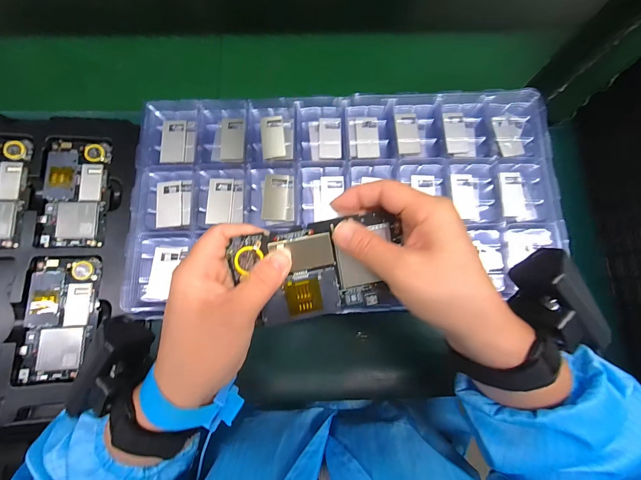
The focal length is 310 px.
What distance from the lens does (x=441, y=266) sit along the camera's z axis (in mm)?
171

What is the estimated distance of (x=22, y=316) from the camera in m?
0.322

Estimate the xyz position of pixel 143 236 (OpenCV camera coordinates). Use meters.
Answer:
(-0.156, -0.003, 0.270)

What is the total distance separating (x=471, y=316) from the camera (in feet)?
0.561

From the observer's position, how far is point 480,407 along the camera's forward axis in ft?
0.711

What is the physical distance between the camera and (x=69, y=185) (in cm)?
35.5

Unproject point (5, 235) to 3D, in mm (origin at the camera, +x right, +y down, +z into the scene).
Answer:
(-346, -5, 335)

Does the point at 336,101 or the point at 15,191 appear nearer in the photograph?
the point at 336,101

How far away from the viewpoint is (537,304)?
191mm

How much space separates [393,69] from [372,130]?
43.5 centimetres

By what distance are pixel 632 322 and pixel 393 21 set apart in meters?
0.657

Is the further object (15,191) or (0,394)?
(15,191)

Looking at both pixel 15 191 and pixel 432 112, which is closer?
pixel 432 112

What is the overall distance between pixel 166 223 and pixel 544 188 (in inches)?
13.99

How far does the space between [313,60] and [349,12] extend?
0.147m

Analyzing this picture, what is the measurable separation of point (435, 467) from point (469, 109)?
31.4cm

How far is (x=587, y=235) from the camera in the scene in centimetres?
40.5

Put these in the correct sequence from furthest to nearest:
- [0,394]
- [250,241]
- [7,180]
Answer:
[7,180] > [0,394] > [250,241]

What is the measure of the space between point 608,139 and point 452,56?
0.360 meters

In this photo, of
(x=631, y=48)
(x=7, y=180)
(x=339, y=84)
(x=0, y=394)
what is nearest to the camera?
(x=631, y=48)

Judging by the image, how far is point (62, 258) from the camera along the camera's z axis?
13.51 inches

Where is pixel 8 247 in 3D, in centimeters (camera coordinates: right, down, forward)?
(-33.9, 0.8, 33.2)

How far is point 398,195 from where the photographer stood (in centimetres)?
19.4
